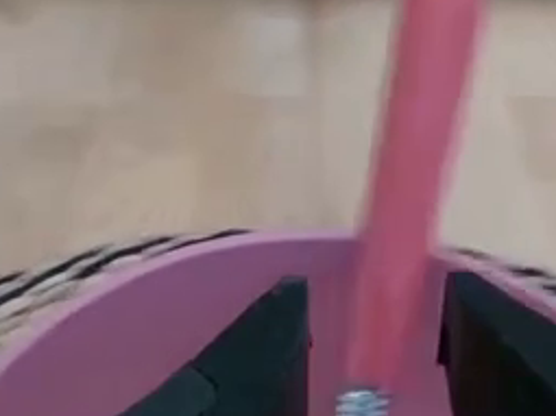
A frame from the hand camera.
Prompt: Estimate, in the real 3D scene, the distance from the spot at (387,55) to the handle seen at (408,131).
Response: About 21 centimetres.

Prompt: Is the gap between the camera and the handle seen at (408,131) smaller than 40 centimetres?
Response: Yes.

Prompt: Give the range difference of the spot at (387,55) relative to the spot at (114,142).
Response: About 6 centimetres.

